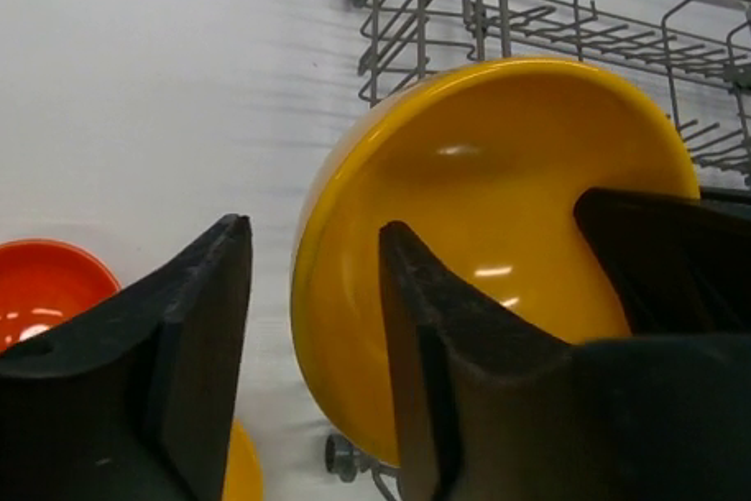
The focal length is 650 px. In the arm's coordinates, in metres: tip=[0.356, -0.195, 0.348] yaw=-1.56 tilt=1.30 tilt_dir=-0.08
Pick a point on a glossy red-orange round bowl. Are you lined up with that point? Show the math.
Glossy red-orange round bowl: at (15, 293)
Going straight down, the gripper lands at: (314, 231)
Gap right in the picture ~ -0.101 m
Gap up in the picture ~ 0.035 m, after correcting for the viewing angle (in raw pixels, the point is below the landing spot)
Picture right, in the arm's axes = (cos(yaw), sin(yaw)) = (cos(-1.56), sin(-1.56)) = (0.011, -1.000)
Picture up, in the arm's axes = (-sin(yaw), cos(yaw)) = (1.000, 0.011)
Move = gap right * picture right + gap up * picture up = -0.101 * (0.011, -1.000) + 0.035 * (1.000, 0.011) = (0.034, 0.101) m
New position = tip + move = (0.356, -0.195) + (0.034, 0.101) = (0.390, -0.094) m
Length of the move = sqrt(0.034**2 + 0.101**2) = 0.107 m
Lined up (within 0.02 m)? 0.107 >= 0.02, so no
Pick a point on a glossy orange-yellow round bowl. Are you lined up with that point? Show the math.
Glossy orange-yellow round bowl: at (498, 184)
Going straight down, the gripper lands at: (314, 231)
Gap right in the picture ~ 0.066 m
Gap up in the picture ~ 0.027 m
Picture right, in the arm's axes = (cos(yaw), sin(yaw)) = (cos(-1.56), sin(-1.56)) = (0.011, -1.000)
Picture up, in the arm's axes = (-sin(yaw), cos(yaw)) = (1.000, 0.011)
Move = gap right * picture right + gap up * picture up = 0.066 * (0.011, -1.000) + 0.027 * (1.000, 0.011) = (0.028, -0.066) m
New position = tip + move = (0.356, -0.195) + (0.028, -0.066) = (0.384, -0.261) m
Length of the move = sqrt(0.028**2 + (-0.066)**2) = 0.072 m
Lined up (within 0.02 m)? 0.072 >= 0.02, so no
